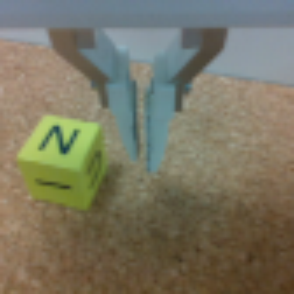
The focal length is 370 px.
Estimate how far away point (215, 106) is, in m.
0.265
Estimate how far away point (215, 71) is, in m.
0.294
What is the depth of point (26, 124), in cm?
25.4
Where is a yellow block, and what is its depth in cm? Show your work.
Location: (64, 162)
Endpoints: (52, 201), (73, 120)
Span in the image = √((73 - 52)² + (201 - 120)²) = 84 px
True span ≈ 4.6 cm
Depth = focal length · true span / span in the image = 370 · 4.6 / 84 = 20.3 cm
